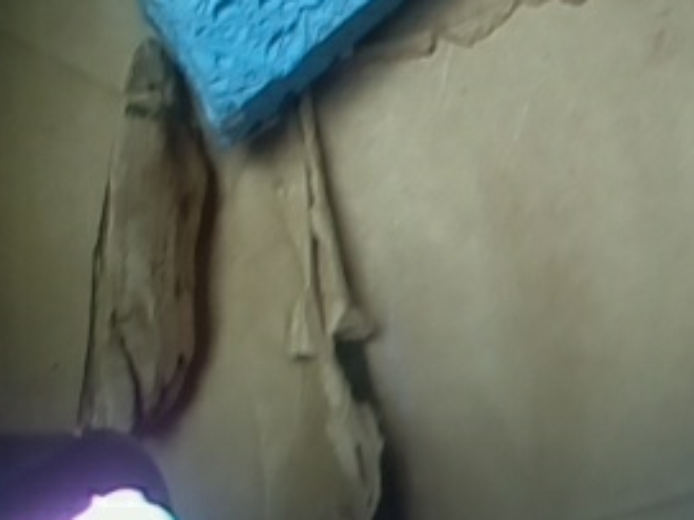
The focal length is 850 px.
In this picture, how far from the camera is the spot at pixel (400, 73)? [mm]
148 millimetres
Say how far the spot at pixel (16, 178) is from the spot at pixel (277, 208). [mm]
51 millimetres
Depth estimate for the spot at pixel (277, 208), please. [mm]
150 millimetres
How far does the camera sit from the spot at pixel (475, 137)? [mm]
146 millimetres
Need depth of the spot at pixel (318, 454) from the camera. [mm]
145 millimetres
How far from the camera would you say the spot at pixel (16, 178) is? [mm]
163 millimetres
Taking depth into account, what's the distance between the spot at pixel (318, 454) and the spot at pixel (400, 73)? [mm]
67 millimetres
